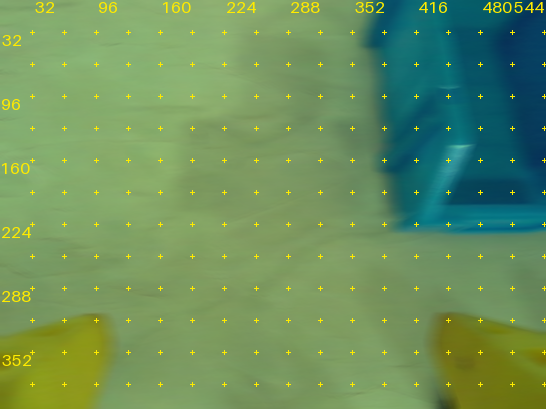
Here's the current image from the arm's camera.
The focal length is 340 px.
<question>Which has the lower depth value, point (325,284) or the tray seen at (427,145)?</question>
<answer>The tray seen at (427,145).</answer>
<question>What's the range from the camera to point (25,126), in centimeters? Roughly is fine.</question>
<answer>30 centimeters.</answer>
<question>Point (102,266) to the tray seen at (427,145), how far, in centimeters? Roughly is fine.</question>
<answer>26 centimeters.</answer>
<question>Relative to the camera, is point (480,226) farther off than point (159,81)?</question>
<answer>No.</answer>
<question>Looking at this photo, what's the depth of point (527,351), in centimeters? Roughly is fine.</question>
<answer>7 centimeters.</answer>
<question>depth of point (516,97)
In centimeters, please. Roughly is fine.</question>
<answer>32 centimeters.</answer>
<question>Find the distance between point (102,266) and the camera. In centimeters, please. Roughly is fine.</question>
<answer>27 centimeters.</answer>
